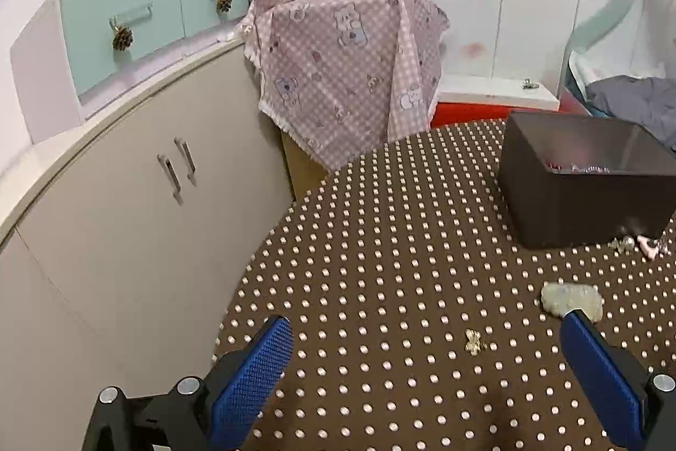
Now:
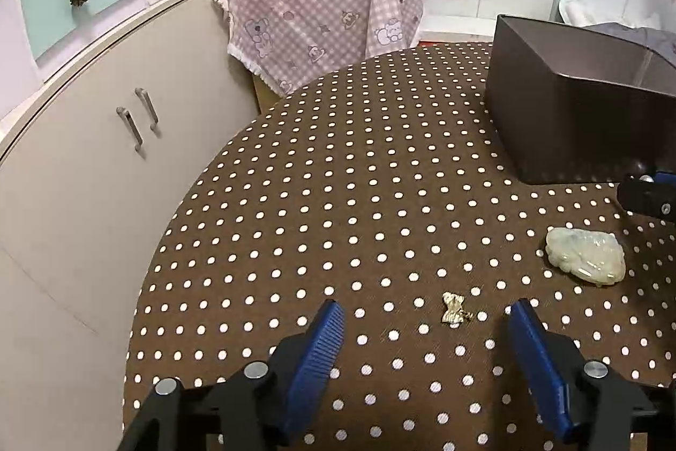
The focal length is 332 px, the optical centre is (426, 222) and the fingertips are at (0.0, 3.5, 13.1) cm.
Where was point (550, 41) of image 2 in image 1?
[548, 133]
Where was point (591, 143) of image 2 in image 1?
[579, 218]
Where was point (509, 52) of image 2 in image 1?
[516, 141]
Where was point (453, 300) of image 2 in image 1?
[473, 335]
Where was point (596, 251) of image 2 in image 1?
[580, 300]
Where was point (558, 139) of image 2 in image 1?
[552, 217]
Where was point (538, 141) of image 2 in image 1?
[537, 218]
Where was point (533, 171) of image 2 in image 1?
[534, 239]
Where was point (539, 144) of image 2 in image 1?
[537, 220]
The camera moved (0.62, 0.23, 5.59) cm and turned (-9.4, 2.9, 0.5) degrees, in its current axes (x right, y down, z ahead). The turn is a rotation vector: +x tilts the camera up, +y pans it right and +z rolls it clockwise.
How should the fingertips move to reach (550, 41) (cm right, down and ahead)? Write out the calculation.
Match in image 1: (548, 133)
Lens distortion: too large to triangulate
Depth by eye ≈ 19.3 cm
Right of the camera ≈ 8.6 cm
Down from the camera ≈ -12.5 cm
From the fingertips = (right, down, depth) - fingertips = (8.6, -12.5, 19.3) - (0.0, 3.5, 13.1) = (8.6, -16.0, 6.2) cm
Would closing now pinch that exact spot? no
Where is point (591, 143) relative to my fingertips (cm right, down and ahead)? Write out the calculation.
Match in image 1: (579, 218)
Lens distortion: too large to triangulate
Depth by eye ≈ 15.4 cm
Right of the camera ≈ 8.6 cm
Down from the camera ≈ -4.1 cm
From the fingertips = (right, down, depth) - fingertips = (8.6, -4.1, 15.4) - (0.0, 3.5, 13.1) = (8.6, -7.6, 2.3) cm
Would closing now pinch that exact spot? no
